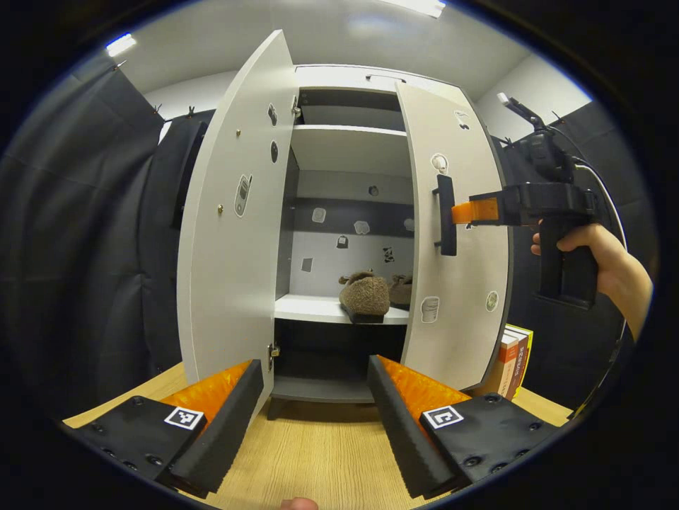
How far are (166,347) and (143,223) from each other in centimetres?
62.7

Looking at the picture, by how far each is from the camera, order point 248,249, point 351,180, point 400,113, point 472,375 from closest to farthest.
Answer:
point 248,249 → point 472,375 → point 400,113 → point 351,180

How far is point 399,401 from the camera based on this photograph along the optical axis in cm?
8.7

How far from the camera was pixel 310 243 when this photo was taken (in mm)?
763

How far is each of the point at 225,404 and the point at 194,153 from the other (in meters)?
1.156

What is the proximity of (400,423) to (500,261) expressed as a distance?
1.367 ft

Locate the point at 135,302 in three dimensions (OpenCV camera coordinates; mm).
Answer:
(-775, 204, 587)

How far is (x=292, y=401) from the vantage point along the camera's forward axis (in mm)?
458

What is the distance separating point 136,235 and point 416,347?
1.001 meters

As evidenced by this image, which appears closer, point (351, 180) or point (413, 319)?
point (413, 319)

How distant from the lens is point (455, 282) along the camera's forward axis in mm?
346

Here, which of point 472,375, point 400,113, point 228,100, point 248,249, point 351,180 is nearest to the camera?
point 228,100

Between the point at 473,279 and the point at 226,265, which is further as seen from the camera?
the point at 473,279

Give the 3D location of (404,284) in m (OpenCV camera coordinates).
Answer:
(0.155, 0.078, 0.521)

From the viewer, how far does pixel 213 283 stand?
18.0cm

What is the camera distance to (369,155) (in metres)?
0.573

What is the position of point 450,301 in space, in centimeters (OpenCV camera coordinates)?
(18.9, 8.7, 34.5)

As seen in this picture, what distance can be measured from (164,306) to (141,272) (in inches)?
7.73

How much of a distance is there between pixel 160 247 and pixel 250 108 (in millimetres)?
834

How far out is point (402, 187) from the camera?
756 mm

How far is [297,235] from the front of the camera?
2.483ft

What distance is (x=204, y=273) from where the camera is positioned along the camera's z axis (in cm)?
16.3

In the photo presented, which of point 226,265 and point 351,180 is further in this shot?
point 351,180
